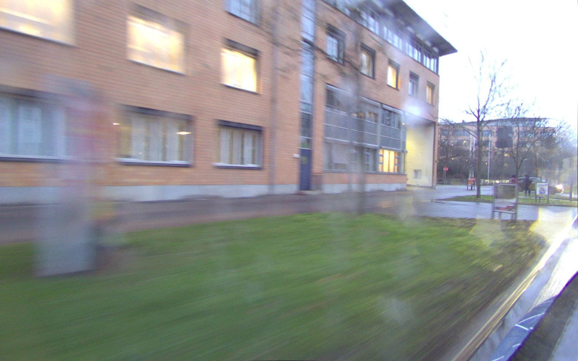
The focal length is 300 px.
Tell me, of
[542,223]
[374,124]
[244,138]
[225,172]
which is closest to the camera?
[542,223]

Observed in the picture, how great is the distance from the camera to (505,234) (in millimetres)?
7317

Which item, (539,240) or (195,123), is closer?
(539,240)

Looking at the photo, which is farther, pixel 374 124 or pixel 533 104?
pixel 374 124

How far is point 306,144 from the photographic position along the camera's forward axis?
17319 millimetres

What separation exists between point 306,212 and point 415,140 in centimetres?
2634

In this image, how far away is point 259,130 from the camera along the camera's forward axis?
585 inches

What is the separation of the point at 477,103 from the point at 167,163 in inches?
659

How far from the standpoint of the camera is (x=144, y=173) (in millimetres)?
11082

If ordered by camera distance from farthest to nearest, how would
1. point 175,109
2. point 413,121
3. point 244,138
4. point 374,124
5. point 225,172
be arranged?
point 413,121 → point 374,124 → point 244,138 → point 225,172 → point 175,109

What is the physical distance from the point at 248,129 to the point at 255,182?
2514mm

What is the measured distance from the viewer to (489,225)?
8.64 meters

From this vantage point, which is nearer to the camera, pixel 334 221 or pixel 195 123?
pixel 334 221

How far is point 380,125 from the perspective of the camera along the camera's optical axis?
74.0 ft

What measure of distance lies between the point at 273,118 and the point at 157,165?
622 cm

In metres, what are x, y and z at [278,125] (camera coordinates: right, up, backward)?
(-0.37, 2.57, -15.47)

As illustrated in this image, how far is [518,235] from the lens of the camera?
720 cm

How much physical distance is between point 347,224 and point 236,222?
2827 millimetres

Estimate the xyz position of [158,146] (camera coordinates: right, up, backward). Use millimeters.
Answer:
(-5094, 1177, -12024)

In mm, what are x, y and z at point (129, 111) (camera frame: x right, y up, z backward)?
(-5697, 2308, -10955)

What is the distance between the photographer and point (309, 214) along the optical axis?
8840 mm

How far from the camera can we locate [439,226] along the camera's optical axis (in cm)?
816

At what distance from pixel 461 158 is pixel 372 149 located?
31.8 metres
